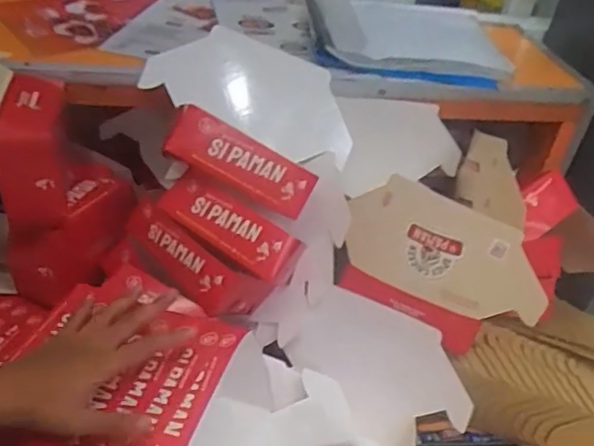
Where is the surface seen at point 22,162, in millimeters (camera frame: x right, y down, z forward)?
(-297, -66, 649)

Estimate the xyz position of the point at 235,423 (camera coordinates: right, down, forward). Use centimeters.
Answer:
(-6.5, 21.2, 63.3)

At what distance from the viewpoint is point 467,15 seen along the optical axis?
106.8 cm

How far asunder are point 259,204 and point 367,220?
0.439ft

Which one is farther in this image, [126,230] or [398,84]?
[398,84]

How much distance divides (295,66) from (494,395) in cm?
49.6

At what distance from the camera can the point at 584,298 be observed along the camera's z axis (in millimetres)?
952

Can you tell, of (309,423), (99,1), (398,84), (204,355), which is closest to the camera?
(204,355)

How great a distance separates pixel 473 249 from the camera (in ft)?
2.211

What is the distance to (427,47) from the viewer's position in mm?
1134

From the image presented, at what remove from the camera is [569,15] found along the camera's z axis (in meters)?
1.067

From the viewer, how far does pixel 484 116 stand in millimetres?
886

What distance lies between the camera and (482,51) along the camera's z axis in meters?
1.098

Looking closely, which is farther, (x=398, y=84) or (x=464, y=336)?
(x=398, y=84)

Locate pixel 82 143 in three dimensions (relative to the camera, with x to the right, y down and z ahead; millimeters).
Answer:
(-345, -127, 966)

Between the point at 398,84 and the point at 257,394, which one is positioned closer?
the point at 257,394

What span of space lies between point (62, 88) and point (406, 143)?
1.637ft

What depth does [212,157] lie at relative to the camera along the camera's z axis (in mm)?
692

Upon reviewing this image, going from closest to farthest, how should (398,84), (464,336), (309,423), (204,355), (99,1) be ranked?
1. (204,355)
2. (309,423)
3. (464,336)
4. (398,84)
5. (99,1)

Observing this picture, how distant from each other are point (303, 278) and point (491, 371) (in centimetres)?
26.5

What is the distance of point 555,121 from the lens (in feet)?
2.936

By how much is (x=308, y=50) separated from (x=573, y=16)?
1.684ft

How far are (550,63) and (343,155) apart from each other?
0.484m
